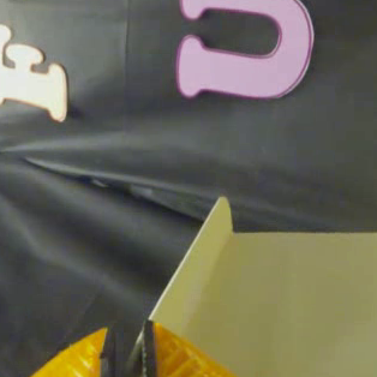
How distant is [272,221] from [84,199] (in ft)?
1.757

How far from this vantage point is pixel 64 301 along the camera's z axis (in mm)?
838

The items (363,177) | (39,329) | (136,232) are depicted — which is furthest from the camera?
(136,232)

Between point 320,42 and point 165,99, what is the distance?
41.1 cm

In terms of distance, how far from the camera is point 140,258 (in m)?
0.957

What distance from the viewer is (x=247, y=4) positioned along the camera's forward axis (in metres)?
0.752

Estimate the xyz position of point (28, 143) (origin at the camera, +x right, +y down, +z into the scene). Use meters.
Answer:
(-0.518, -0.167, 1.199)

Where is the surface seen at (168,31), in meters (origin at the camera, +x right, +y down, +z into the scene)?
(-0.036, -0.413, 0.843)

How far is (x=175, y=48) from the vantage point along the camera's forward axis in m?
0.864

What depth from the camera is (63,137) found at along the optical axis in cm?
113.2

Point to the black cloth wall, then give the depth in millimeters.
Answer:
(220, 124), 947 millimeters

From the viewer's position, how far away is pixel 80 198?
1.104m

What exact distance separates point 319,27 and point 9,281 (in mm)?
973

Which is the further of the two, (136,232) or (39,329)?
(136,232)

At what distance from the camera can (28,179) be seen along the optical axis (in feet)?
3.773

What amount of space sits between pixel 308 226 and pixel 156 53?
2.117ft

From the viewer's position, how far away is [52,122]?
111.0 cm
